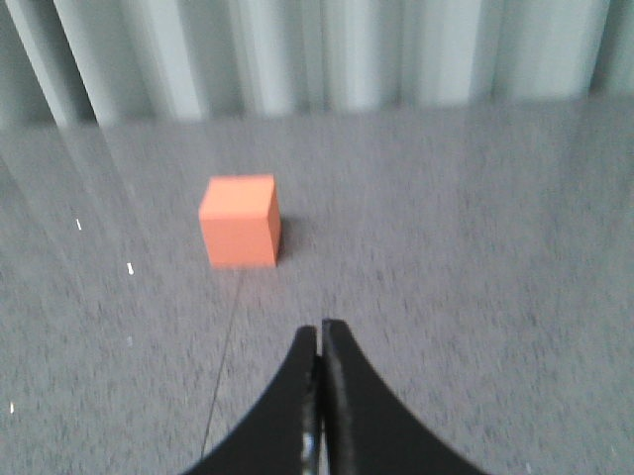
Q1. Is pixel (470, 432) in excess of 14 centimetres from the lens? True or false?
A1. true

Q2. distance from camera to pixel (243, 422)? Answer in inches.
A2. 3

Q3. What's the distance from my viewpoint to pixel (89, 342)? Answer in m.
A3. 0.40

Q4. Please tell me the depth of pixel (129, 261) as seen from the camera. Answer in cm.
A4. 47

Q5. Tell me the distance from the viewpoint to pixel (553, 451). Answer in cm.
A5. 30

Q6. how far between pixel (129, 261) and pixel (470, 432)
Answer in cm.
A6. 34

